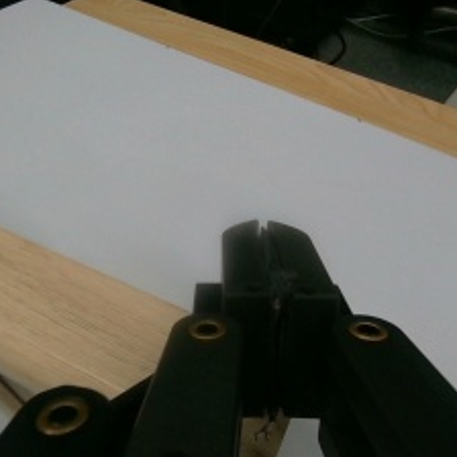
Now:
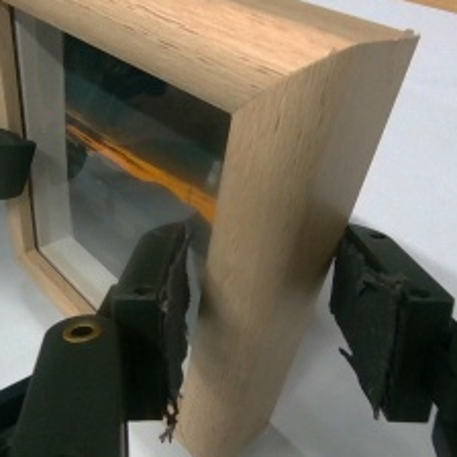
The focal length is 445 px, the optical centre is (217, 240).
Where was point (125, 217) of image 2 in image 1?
hidden
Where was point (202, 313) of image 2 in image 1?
hidden
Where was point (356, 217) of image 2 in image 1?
hidden
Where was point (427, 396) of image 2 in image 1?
on the gripper
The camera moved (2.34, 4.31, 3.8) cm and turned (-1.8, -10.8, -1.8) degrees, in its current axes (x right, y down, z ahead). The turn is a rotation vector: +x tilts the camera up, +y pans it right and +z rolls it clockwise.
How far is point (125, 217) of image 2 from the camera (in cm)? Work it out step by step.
In image 1: hidden, so can't triangulate
Estimated depth ≈ 13.3 cm
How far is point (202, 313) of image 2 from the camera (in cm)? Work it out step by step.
In image 1: hidden, so can't triangulate
Estimated depth ≈ 8.5 cm
